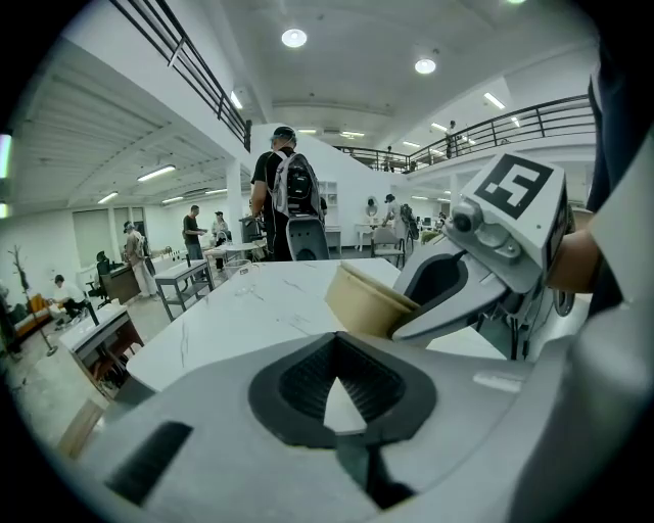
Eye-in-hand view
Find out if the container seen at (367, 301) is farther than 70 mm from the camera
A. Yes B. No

A. Yes

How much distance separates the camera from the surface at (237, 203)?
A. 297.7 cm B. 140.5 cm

A. 297.7 cm

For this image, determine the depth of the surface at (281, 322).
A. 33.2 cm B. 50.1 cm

A. 33.2 cm

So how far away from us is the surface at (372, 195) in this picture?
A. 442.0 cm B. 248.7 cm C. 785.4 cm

A. 442.0 cm

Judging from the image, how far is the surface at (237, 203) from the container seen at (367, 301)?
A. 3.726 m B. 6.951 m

A. 3.726 m

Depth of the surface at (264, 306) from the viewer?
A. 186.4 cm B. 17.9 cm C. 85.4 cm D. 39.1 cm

D. 39.1 cm

